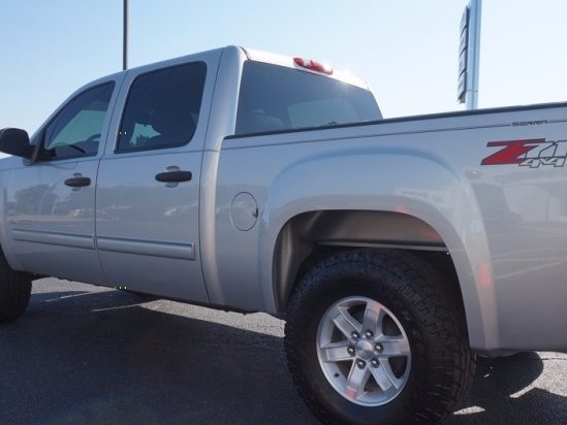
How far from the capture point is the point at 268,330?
16.0ft

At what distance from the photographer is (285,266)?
3.10m

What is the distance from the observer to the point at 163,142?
3.76 metres

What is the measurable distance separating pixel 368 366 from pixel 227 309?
1.07 m

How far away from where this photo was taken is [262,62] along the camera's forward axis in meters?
3.79

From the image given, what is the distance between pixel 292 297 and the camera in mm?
2923

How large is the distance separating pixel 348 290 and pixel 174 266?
4.10 feet

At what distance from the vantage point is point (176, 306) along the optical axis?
5.85 metres

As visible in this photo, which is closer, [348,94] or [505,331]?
[505,331]

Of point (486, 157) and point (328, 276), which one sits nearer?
point (486, 157)

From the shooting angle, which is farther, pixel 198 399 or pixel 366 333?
pixel 198 399

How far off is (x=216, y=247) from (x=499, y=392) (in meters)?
1.81

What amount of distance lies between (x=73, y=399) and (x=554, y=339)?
2.51m

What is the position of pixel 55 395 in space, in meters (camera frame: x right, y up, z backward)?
(-1.28, -1.03, -3.38)

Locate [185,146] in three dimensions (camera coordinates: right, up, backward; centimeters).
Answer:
(-57, 38, -352)

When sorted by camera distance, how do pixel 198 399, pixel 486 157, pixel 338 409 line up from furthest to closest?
pixel 198 399 > pixel 338 409 > pixel 486 157

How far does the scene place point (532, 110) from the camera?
222cm

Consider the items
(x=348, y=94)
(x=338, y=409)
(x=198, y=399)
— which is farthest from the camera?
(x=348, y=94)

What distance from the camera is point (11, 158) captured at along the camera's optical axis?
16.6 ft

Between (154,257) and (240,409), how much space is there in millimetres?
1070

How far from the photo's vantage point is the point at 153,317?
17.8ft

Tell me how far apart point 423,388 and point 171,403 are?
147 centimetres

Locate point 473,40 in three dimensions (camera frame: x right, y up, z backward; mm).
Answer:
(1610, 1455, -4998)
